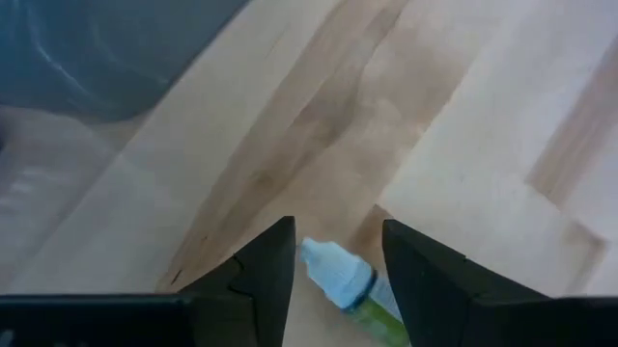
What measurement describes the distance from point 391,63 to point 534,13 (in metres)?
0.068

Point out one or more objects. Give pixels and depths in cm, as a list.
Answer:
- white cap (340, 280): 10.5 cm

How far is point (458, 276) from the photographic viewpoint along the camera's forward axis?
66 mm

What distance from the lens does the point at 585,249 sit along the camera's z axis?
126 mm

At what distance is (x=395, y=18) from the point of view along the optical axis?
0.417ft

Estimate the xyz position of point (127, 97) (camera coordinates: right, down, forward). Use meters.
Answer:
(-0.069, -0.029, 0.116)

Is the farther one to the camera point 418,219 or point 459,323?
point 418,219

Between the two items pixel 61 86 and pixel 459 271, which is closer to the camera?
pixel 459 271

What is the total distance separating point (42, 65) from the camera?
0.377ft

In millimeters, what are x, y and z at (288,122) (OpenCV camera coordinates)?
(-9, -21, 121)

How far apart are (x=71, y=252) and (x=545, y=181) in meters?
0.184

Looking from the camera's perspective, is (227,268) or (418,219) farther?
(418,219)

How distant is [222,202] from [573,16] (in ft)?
0.546

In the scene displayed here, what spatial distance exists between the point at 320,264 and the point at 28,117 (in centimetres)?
11.9

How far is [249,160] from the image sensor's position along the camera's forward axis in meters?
0.118

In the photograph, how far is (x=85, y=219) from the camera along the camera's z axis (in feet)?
0.369

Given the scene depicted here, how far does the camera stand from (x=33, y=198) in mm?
112

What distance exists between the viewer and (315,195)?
0.119 metres
